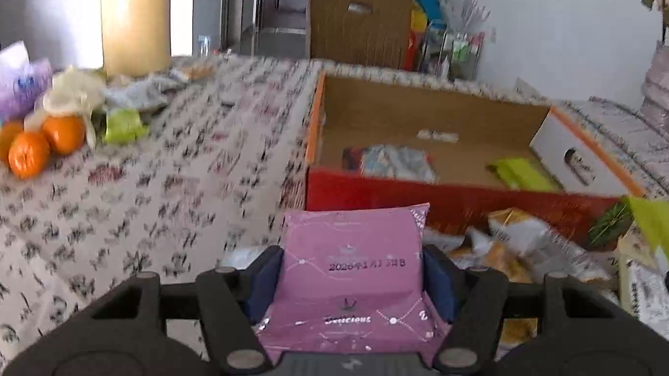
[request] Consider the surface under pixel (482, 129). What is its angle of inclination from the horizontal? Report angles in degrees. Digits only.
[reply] 89
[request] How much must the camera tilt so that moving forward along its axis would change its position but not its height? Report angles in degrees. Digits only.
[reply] 35
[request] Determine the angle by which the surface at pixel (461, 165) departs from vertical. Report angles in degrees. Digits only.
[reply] 89
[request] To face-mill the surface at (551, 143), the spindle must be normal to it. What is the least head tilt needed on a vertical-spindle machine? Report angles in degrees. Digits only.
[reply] 78
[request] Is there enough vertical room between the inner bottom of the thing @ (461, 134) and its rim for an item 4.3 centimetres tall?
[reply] yes
